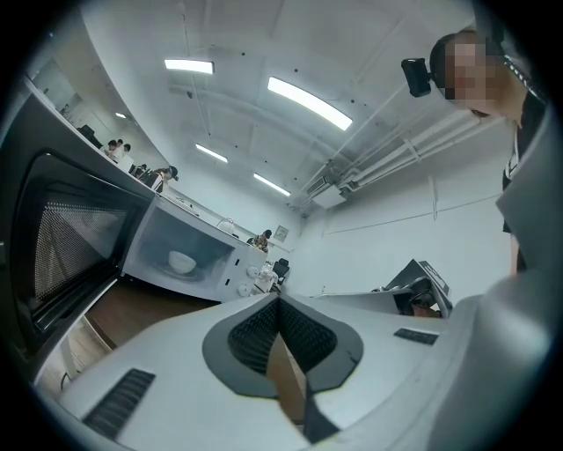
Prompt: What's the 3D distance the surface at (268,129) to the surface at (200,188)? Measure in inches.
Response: approx 122.2 inches

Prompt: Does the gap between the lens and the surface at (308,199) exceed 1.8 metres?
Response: Yes.

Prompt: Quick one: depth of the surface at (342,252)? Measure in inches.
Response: Looks like 94.6 inches.

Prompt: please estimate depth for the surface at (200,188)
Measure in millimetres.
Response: The surface at (200,188) sits about 4092 millimetres away.

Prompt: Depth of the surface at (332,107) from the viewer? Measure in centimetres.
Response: Close to 123.3 centimetres.

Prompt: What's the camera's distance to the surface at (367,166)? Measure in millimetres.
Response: The surface at (367,166) sits about 2200 millimetres away.

